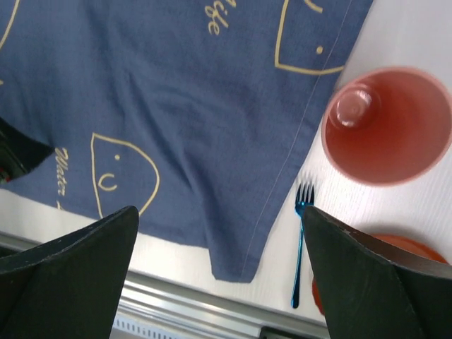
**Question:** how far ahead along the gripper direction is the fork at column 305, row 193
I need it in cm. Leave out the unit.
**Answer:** 12.7

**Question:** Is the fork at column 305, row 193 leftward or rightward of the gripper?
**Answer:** right

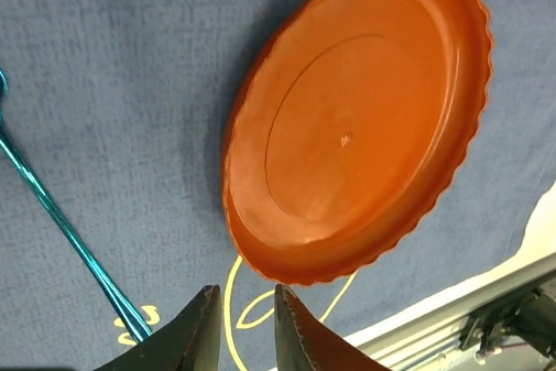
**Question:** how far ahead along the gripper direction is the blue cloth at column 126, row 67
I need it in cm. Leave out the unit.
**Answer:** 7.3

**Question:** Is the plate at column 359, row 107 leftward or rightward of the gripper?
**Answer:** right

